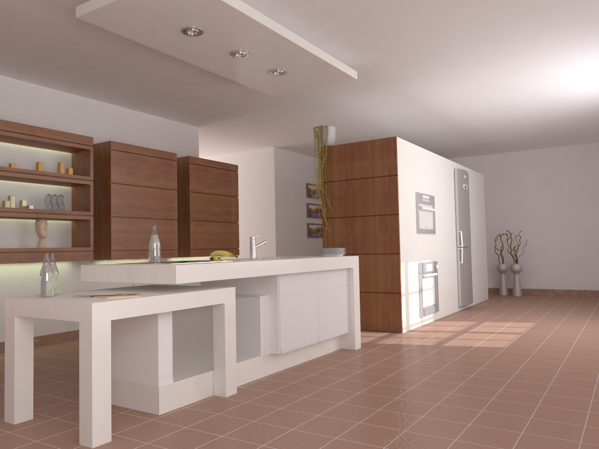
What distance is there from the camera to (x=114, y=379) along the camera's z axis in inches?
117

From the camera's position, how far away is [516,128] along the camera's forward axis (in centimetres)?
732

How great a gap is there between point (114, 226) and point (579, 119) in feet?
19.6

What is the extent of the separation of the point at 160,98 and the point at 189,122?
1.06m

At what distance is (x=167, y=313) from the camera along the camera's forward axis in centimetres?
285

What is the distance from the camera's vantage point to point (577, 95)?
5.71 m

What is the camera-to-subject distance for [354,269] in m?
4.47

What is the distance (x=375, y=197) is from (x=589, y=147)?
5128mm

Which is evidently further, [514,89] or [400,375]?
[514,89]

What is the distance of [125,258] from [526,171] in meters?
6.94

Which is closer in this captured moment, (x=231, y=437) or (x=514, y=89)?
(x=231, y=437)

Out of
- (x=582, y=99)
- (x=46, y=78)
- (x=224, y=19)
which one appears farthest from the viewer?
(x=582, y=99)

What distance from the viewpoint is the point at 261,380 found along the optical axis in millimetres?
3458

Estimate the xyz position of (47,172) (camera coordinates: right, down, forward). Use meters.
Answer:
(-2.26, -0.47, 4.64)

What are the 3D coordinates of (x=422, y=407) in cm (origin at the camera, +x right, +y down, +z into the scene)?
(67, 99, 281)

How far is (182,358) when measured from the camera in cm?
293

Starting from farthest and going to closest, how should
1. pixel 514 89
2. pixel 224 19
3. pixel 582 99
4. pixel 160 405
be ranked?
pixel 582 99 → pixel 514 89 → pixel 224 19 → pixel 160 405

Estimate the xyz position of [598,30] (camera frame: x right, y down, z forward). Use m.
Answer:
(2.29, -1.49, 3.98)

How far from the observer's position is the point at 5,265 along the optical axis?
15.3 feet

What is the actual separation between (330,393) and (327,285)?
1152 millimetres

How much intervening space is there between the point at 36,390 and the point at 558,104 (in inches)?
237

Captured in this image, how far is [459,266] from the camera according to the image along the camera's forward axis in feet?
22.6

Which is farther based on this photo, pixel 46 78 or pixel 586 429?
pixel 46 78
